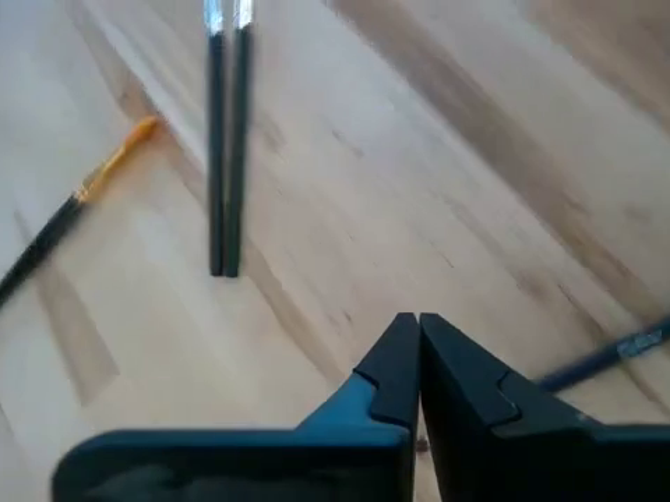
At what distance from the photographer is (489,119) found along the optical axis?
150 mm

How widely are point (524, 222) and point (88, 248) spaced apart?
20.5cm

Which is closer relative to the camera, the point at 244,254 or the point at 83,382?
the point at 244,254

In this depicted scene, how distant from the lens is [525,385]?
0.065 metres

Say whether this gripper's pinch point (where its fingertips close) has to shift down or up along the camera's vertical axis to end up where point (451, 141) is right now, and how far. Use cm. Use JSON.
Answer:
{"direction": "up", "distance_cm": 5.7}

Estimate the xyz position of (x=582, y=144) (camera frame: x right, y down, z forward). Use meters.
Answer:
(0.079, -0.034, 0.136)

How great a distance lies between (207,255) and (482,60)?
13.5 centimetres

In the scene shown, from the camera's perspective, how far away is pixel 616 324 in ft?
0.426

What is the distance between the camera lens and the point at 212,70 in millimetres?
204

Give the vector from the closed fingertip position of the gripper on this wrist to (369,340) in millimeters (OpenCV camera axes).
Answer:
(-9, 15, 59)

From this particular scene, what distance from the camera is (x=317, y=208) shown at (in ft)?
0.586

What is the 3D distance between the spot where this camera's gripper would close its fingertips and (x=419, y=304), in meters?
0.052

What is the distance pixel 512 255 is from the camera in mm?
145

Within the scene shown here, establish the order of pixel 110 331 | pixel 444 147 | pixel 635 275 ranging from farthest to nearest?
pixel 110 331, pixel 444 147, pixel 635 275

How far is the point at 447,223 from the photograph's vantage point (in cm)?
15.5

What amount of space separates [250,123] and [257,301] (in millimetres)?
75

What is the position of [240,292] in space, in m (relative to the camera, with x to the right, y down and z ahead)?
(-0.039, 0.017, 0.193)

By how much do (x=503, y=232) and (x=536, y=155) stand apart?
27 mm

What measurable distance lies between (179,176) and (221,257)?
0.045 meters

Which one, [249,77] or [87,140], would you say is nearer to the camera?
[249,77]

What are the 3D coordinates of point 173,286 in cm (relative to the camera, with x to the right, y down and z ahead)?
(-7.1, 1.6, 21.0)

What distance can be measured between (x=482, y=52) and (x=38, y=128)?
0.234 m

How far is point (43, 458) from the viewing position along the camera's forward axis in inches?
9.60

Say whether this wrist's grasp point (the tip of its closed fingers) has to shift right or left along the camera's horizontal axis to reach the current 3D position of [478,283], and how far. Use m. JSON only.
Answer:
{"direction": "right", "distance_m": 0.027}

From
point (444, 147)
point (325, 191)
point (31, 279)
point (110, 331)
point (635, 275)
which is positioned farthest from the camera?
point (31, 279)

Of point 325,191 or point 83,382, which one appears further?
point 83,382

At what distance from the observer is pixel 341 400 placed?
0.064 meters
